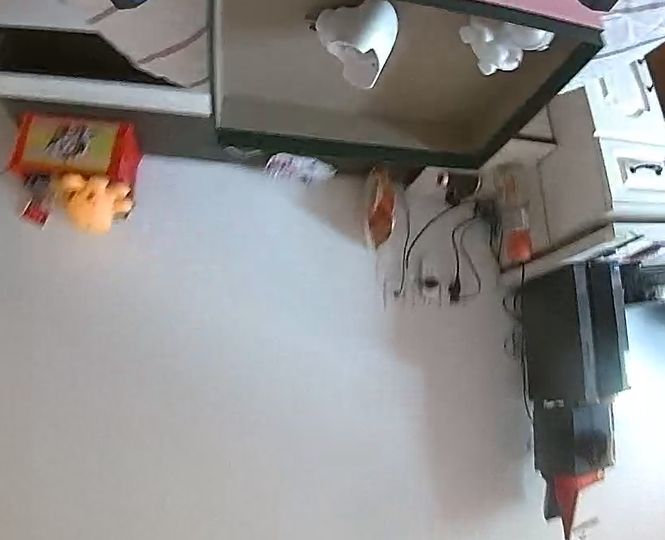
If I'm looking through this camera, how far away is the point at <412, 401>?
The point at <412, 401> lies at roughly 1.4 metres from the camera.
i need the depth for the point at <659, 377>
The z-distance from the camera to the point at <659, 377> is 1.4 metres.
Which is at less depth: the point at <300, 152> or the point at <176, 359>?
Looking at the point at <300, 152> and the point at <176, 359>, what sits nearer the lens is the point at <300, 152>.
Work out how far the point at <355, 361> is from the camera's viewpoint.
From where the picture was taken, the point at <355, 361> is about 1.4 metres away.
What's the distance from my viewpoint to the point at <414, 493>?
The point at <414, 493> is at a depth of 1.3 metres.
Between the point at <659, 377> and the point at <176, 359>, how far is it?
Between the point at <176, 359> and the point at <659, 377>, the distance is 1.5 metres.
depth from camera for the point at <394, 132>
The scene depth at the point at <394, 132> is 0.5 metres.
